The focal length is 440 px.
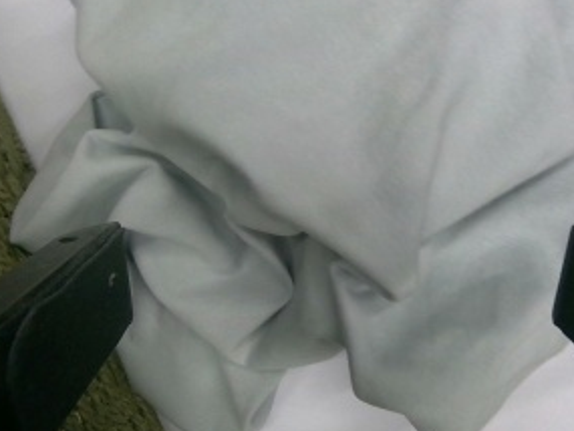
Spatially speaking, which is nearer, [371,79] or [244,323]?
[371,79]

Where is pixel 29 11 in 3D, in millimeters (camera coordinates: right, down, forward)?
(-117, -93, 201)

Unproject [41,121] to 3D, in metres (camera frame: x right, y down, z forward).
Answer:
(-0.114, -0.043, 0.205)

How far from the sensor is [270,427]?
0.22m

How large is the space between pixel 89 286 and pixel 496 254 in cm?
12.8

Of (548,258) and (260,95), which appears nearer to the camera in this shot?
(260,95)

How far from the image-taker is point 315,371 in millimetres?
222

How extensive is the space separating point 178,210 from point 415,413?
4.20 inches

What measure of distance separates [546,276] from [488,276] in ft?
0.07

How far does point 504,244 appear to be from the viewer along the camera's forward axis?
14.7cm

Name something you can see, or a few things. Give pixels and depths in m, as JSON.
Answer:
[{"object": "cloth", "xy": [357, 127], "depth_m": 0.122}]

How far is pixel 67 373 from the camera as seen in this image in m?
0.07

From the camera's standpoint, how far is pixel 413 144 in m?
0.12

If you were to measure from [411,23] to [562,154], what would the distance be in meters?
0.06

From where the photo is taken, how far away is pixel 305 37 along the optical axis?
0.13m

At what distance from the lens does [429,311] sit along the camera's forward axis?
5.70 inches

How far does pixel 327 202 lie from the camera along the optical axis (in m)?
0.11

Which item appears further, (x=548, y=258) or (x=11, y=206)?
(x=11, y=206)
